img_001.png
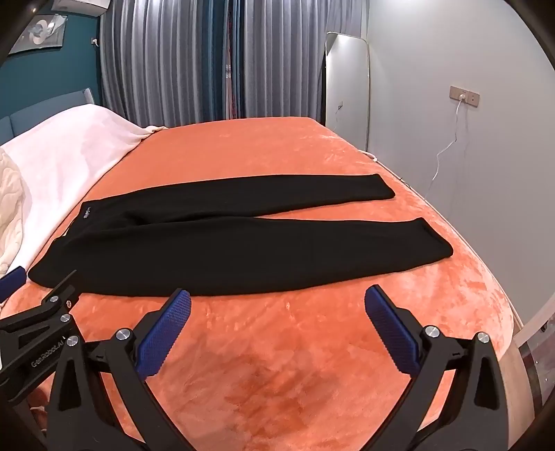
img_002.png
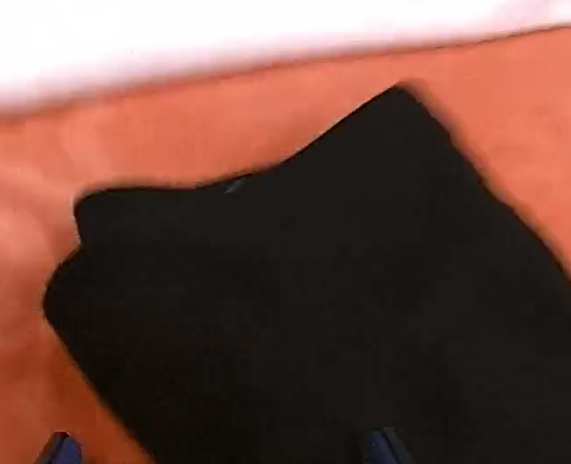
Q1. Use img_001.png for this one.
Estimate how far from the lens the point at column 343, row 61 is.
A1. Close to 2.06 m.

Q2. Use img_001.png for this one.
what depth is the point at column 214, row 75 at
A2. The point at column 214, row 75 sits about 1.57 m away.

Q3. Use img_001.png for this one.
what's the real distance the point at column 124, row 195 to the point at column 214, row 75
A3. The distance is about 1.69 m.

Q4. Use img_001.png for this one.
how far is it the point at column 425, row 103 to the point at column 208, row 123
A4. Looks like 1.65 m.

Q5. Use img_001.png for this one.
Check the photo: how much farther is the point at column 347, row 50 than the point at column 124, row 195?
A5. Roughly 1.38 m farther from the camera.

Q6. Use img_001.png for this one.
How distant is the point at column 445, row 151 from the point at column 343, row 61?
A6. About 1.90 m, straight-line.

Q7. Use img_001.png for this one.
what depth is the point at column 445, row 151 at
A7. Looks like 1.08 m.

